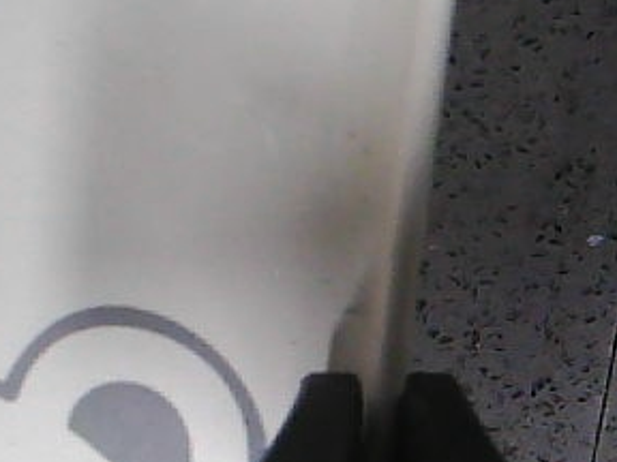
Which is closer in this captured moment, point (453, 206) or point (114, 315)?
point (114, 315)

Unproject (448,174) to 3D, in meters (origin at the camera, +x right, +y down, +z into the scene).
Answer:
(0.035, -0.014, 0.264)

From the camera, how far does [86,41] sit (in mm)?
132

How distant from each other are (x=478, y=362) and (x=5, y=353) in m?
0.147

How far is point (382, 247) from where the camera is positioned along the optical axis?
0.424 feet

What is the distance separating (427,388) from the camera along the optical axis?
0.112 metres

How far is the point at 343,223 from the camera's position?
0.423 ft

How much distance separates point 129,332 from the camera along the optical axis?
0.447 ft

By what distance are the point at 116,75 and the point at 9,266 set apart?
0.094 feet

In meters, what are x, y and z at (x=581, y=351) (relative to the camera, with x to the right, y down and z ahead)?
(0.067, 0.030, 0.257)

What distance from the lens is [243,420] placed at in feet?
0.441

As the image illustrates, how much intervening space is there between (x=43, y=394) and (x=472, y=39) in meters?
0.158

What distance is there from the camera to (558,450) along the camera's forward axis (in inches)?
10.17

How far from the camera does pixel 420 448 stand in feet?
0.321

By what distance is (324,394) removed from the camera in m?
0.110

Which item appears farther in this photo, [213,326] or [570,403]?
[570,403]

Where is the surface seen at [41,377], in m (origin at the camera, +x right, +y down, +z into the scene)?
(-0.034, 0.019, 0.141)

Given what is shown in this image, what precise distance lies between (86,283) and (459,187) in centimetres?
14.3

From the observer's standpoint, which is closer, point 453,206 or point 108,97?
point 108,97

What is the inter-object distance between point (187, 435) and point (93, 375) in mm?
14

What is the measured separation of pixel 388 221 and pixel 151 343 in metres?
0.034
